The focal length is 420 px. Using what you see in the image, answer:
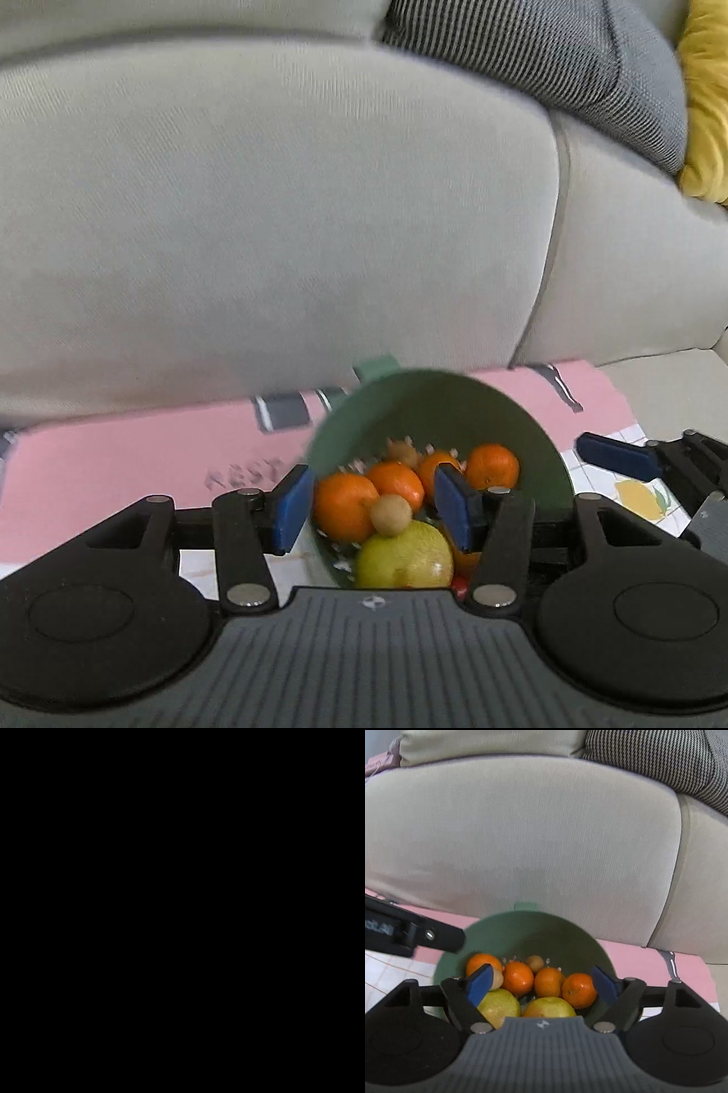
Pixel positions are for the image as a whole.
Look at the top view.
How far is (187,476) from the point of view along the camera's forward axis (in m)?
0.27

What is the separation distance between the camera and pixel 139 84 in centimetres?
20.2

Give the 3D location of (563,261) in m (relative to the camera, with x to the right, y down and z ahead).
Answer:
(0.209, -0.110, 0.399)

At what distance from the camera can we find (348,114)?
0.872 ft

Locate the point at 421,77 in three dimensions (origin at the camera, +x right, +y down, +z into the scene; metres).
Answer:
(0.044, -0.236, 0.285)

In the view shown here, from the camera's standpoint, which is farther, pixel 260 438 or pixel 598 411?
pixel 598 411

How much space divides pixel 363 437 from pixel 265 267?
142 millimetres

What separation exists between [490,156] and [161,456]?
1.182 feet

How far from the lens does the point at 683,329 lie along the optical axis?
56.4 centimetres

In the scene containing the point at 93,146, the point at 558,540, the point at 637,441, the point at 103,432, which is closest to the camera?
the point at 558,540

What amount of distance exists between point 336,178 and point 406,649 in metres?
0.29

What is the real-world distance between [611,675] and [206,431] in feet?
1.01

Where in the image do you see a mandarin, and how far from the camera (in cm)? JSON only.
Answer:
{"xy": [344, 506], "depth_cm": 24.8}

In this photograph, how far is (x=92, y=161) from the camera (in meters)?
0.21

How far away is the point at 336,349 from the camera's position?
1.136 ft

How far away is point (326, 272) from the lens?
30.9 centimetres

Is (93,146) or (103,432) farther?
(103,432)

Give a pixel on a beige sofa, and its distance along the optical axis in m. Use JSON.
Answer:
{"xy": [237, 224], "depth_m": 0.268}

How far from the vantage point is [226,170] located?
249 mm

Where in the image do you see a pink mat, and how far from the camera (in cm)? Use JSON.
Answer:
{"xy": [108, 449], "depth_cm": 27.3}

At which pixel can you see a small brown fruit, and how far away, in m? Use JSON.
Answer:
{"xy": [392, 514], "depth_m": 0.232}
